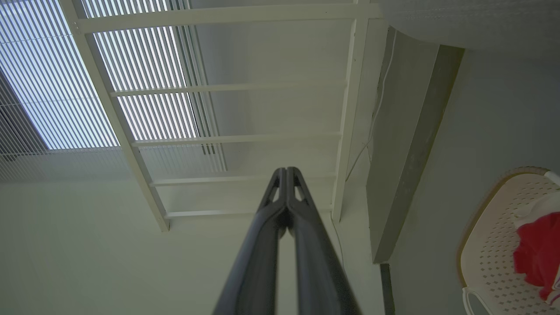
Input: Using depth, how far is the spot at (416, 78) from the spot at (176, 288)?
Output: roughly 1.250 metres
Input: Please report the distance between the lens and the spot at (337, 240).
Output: roughly 1.048 metres
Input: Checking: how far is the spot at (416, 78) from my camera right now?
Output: roughly 0.605 metres
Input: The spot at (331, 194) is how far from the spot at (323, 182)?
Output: roughly 0.077 metres
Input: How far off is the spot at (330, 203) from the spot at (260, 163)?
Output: roughly 0.405 metres
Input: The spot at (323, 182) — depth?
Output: roughly 1.053 metres
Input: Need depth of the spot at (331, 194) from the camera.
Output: roughly 1.062 metres
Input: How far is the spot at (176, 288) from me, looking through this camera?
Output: roughly 0.958 metres
